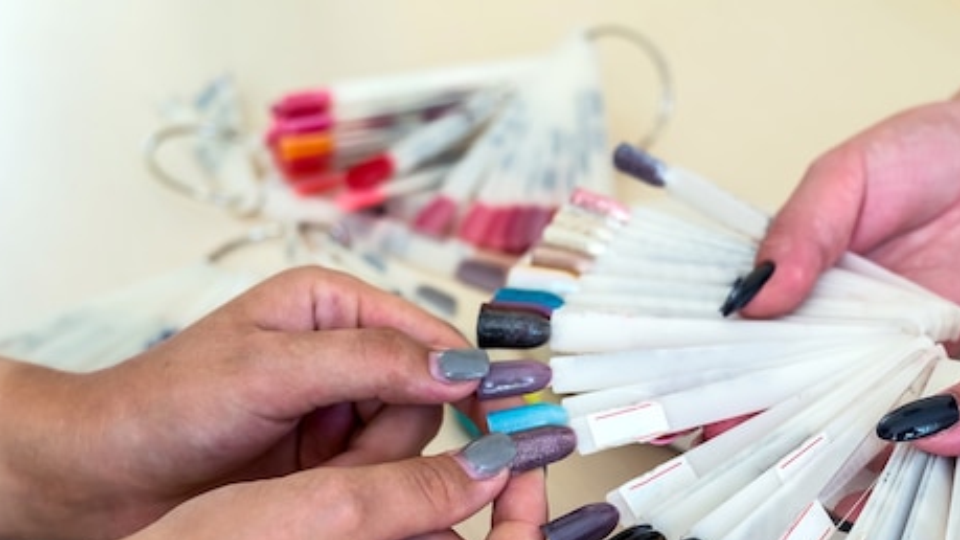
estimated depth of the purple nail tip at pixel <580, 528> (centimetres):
35.7
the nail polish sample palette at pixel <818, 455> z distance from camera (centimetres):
36.5
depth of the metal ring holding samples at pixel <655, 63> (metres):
0.568
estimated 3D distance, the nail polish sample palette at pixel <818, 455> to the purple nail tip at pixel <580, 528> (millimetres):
50
